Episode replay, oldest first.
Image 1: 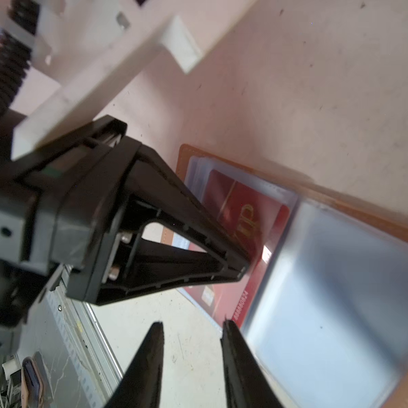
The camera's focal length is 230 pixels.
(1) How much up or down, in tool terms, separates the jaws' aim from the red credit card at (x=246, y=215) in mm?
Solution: Up: 19 millimeters.
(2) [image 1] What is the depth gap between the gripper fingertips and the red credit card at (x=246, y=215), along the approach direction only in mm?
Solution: 59 millimeters.
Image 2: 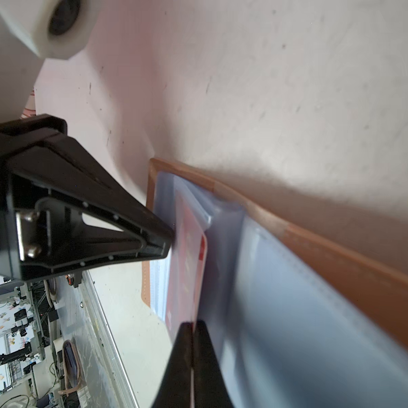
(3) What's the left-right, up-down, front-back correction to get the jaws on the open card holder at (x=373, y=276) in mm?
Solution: Right: 51 millimeters, then up: 42 millimeters, then back: 14 millimeters.
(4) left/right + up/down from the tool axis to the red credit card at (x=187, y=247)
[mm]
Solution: Left: 2 millimeters, then up: 23 millimeters.
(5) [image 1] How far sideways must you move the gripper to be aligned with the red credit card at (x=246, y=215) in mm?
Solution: Right: 34 millimeters.
